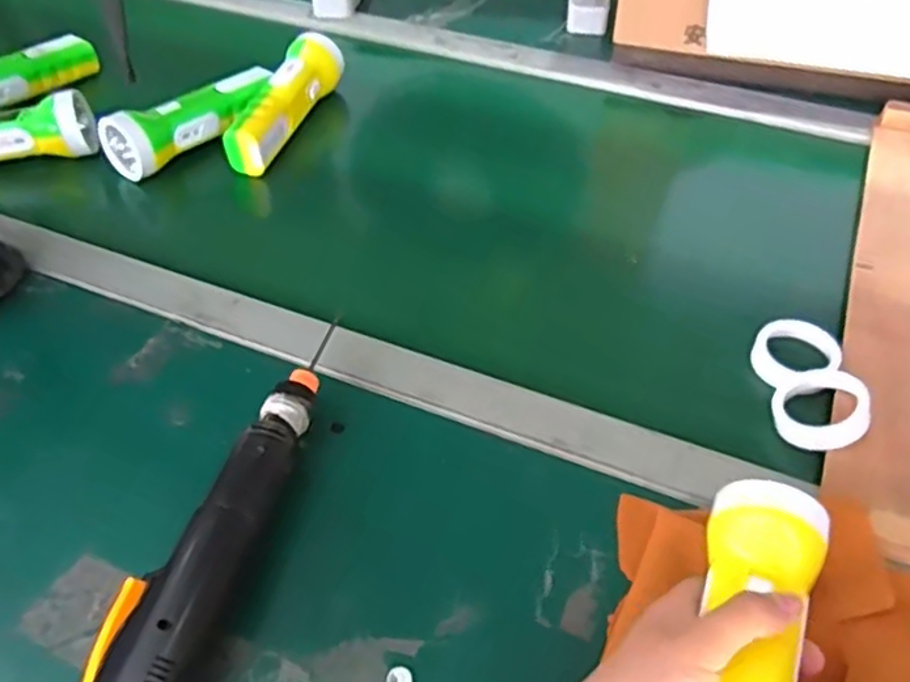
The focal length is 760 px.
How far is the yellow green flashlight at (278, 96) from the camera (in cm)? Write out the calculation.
Opposite edges: (332, 39), (233, 170)
Real size ≈ 15.3 cm
Apparent size = √((332 - 233)² + (170 - 39)²) = 164 px
Distance from the camera = focal length · real size / apparent size = 760 · 15.3 / 164 = 70.9 cm
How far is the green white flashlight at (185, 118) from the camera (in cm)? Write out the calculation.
Opposite edges: (97, 132), (271, 76)
Real size ≈ 16.4 cm
Apparent size = √((271 - 97)² + (132 - 76)²) = 183 px
Distance from the camera = focal length · real size / apparent size = 760 · 16.4 / 183 = 68.1 cm
